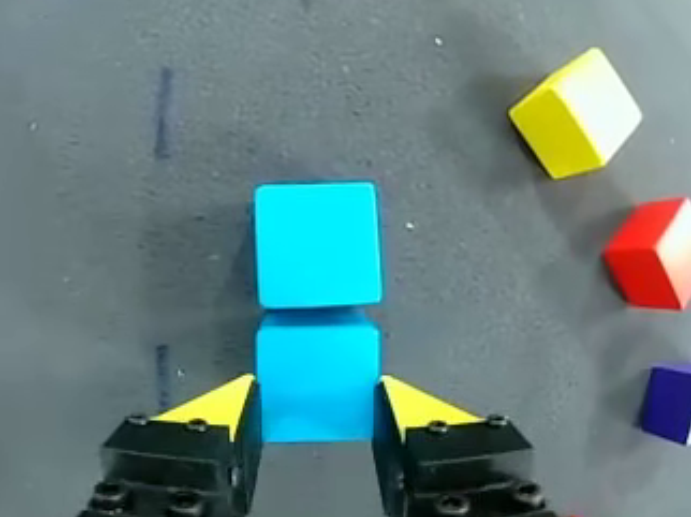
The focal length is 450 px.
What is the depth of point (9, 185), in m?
0.130
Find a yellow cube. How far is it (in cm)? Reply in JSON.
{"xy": [580, 114], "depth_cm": 12.0}
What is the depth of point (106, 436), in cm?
12.5
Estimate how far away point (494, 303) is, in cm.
14.3
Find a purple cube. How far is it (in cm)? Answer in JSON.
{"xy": [670, 393], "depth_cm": 13.2}
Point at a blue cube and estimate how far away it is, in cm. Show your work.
Pixel: (312, 228)
Edges: (314, 184), (321, 306)
Apparent size = sqrt((321 - 314)^2 + (306 - 184)^2) = 122 px
Physical size ≈ 3.0 cm
Depth = focal length * physical size / apparent size = 450 * 3.0 / 122 = 11.1 cm
